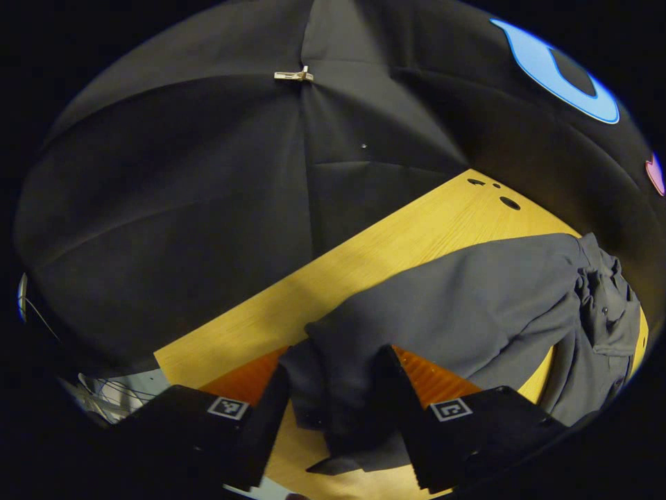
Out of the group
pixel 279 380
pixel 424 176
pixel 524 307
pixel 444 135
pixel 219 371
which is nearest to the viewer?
pixel 279 380

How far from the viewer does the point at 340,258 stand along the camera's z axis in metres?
0.23

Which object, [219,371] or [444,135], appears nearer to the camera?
[219,371]

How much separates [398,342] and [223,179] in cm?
47.4

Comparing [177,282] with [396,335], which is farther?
[177,282]

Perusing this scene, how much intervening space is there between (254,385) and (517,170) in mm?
650

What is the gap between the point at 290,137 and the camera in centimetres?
44.5

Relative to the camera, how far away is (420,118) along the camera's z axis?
1.452 ft

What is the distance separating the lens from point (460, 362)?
0.410ft

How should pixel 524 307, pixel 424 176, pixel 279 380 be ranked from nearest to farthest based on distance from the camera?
1. pixel 279 380
2. pixel 524 307
3. pixel 424 176

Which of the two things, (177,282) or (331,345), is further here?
(177,282)

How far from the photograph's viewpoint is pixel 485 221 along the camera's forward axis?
300mm

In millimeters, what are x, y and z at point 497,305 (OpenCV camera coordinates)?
(161, 61, 168)

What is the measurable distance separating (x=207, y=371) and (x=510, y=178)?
706mm

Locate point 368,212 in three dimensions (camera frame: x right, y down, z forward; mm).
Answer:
(100, -124, 623)

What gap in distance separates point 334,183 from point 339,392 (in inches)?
20.65

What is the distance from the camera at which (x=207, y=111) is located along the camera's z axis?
0.32 metres

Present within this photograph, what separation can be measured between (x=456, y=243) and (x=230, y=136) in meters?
0.48

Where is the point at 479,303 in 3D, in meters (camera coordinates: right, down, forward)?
(0.138, 0.056, 0.172)

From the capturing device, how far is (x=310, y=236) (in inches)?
23.49

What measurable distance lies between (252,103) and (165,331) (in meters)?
0.73

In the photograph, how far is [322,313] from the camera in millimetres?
177

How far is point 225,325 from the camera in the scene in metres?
0.16
